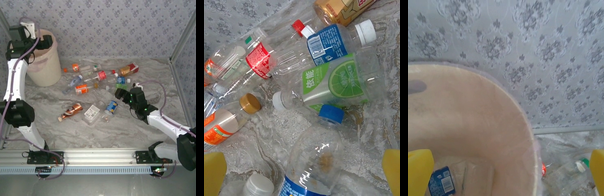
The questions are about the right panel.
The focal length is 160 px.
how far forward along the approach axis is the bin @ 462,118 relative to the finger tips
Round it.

0.19 metres in the pointing direction.

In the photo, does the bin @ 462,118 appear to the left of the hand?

yes

